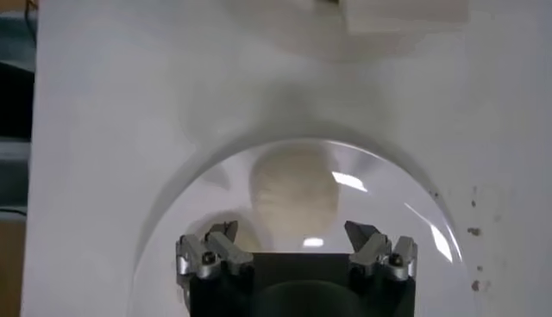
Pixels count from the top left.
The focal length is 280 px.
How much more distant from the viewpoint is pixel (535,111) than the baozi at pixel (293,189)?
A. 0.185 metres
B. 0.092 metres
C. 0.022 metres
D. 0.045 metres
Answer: D. 0.045 metres
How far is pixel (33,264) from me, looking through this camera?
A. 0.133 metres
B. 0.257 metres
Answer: B. 0.257 metres
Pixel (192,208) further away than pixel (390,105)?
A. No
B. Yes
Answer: A. No
